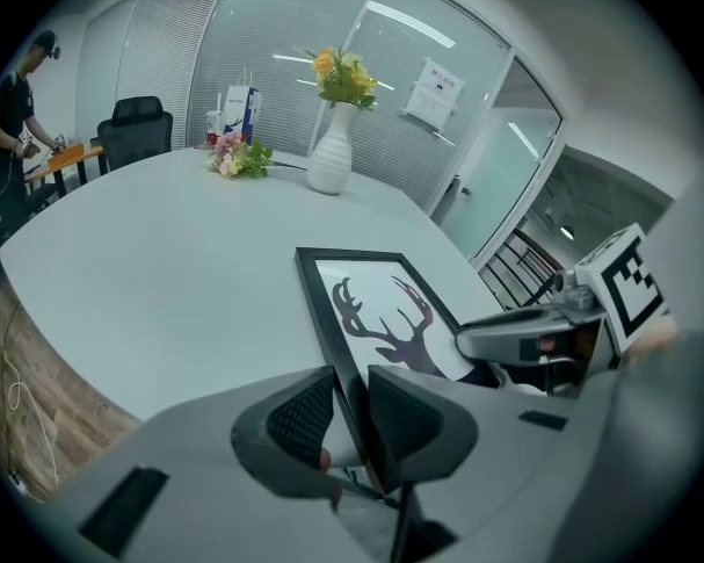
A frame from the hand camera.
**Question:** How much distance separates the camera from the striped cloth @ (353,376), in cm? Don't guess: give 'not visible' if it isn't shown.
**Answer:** not visible

**Question:** Tell me how far into the scene the spot at pixel (234,311) sits, measured from the camera. I need it in cm.
**Answer:** Around 11.8 centimeters.

**Question:** Out of the spot at pixel (432,383) and the spot at pixel (441,365), which is closer in?
**Answer:** The spot at pixel (432,383) is closest.

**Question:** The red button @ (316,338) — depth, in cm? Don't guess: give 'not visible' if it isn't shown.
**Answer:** not visible

